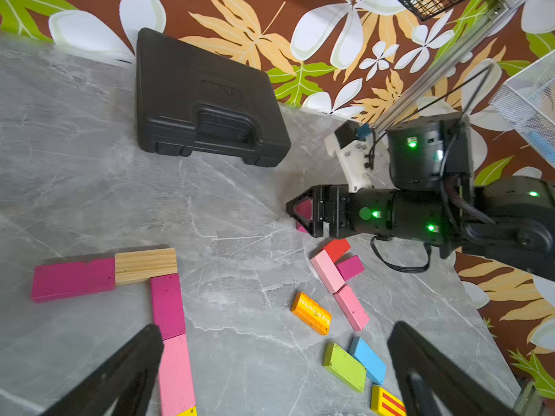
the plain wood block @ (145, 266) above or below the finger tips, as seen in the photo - above
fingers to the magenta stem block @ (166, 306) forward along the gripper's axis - 11.2 centimeters
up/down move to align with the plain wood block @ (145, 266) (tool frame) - down: 8.2 centimeters
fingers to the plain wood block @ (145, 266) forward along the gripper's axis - 13.6 centimeters
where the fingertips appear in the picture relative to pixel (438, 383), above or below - above
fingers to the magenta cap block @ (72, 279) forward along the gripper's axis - 10.4 centimeters
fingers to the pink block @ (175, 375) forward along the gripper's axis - 6.8 centimeters
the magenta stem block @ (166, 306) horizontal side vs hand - left
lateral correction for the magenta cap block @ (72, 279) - left
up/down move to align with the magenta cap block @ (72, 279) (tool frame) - down: 6.9 centimeters
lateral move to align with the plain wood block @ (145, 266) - left: 14.0 centimeters
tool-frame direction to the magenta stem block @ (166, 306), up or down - down
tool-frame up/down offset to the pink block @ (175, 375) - down: 14.9 centimeters
